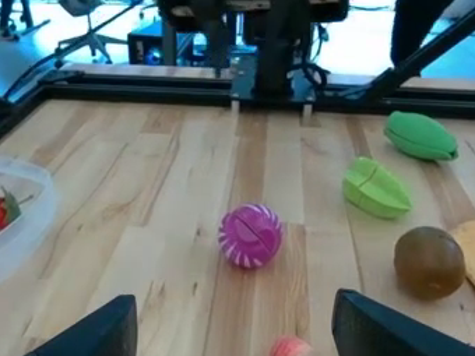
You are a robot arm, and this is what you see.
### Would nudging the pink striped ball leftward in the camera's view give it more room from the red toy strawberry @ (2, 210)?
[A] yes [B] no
B

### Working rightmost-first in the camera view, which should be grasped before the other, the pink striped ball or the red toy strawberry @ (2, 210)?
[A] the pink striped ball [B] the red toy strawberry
A

